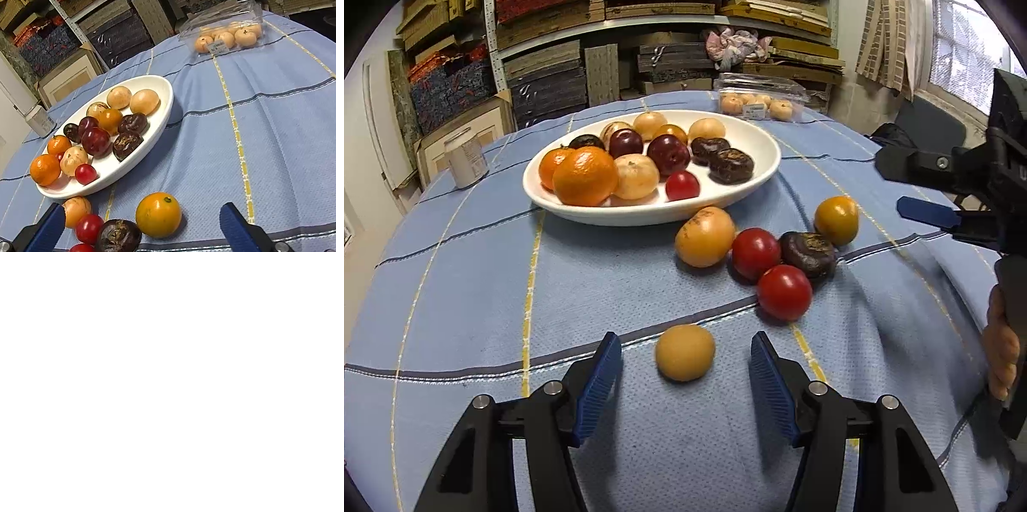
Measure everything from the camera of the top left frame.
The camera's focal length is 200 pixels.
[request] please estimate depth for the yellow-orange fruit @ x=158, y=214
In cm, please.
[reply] From the lens, the yellow-orange fruit @ x=158, y=214 is about 14.8 cm away.
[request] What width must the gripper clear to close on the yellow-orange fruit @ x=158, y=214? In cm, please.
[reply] Measured across, the yellow-orange fruit @ x=158, y=214 comes to 3.8 cm.
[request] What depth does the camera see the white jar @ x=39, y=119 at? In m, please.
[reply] The white jar @ x=39, y=119 sits 0.514 m from the camera.
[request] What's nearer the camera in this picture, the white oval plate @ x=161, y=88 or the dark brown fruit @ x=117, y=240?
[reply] Comparing how far the white oval plate @ x=161, y=88 and the dark brown fruit @ x=117, y=240 are from the camera, the nearer is the dark brown fruit.
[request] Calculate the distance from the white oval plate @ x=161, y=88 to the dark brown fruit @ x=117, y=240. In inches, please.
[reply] distance from the white oval plate @ x=161, y=88 to the dark brown fruit @ x=117, y=240 is roughly 9.0 in
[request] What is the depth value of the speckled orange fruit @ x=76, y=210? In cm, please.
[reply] Relative to the camera, the speckled orange fruit @ x=76, y=210 sits at a depth of 20.5 cm.
